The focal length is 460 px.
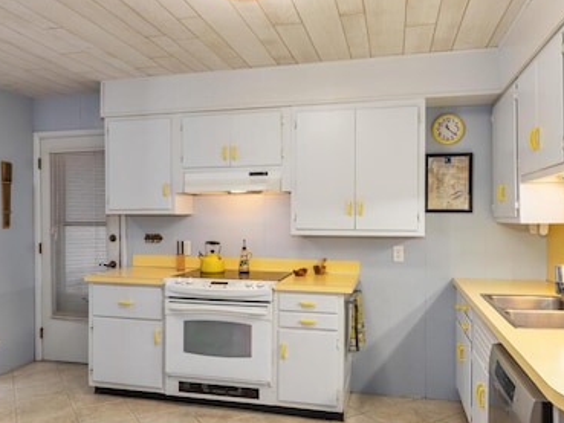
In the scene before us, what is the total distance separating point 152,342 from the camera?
338cm

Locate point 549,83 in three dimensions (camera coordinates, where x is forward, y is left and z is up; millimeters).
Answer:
(2150, -1229, 591)

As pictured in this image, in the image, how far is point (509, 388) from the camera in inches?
65.0

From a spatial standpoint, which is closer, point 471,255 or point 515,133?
point 515,133

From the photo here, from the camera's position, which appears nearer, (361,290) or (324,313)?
(324,313)

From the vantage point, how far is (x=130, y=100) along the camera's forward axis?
146 inches

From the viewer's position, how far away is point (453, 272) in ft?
11.4

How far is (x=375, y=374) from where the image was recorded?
3.57 metres

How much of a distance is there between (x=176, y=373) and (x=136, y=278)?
0.75 metres

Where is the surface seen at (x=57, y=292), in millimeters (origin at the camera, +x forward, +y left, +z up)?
(4312, 2105, -758)

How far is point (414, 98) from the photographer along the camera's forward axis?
10.6ft

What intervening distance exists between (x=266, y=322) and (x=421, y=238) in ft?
4.41

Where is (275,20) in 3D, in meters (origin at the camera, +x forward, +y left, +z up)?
(2.60, 0.04, 1.07)

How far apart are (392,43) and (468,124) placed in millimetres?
929

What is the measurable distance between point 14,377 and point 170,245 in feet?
5.56

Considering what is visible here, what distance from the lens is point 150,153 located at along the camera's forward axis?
3.71m

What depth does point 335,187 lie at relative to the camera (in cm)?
336

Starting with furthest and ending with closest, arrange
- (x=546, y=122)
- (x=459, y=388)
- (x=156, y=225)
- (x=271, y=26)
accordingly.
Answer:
(x=156, y=225) → (x=459, y=388) → (x=271, y=26) → (x=546, y=122)

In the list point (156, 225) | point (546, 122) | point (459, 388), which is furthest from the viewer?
point (156, 225)

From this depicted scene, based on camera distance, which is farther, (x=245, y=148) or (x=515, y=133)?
(x=245, y=148)

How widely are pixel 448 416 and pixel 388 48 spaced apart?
2.51 m

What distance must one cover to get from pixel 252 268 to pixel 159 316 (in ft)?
2.75

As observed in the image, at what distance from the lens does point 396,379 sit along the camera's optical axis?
3.54 m
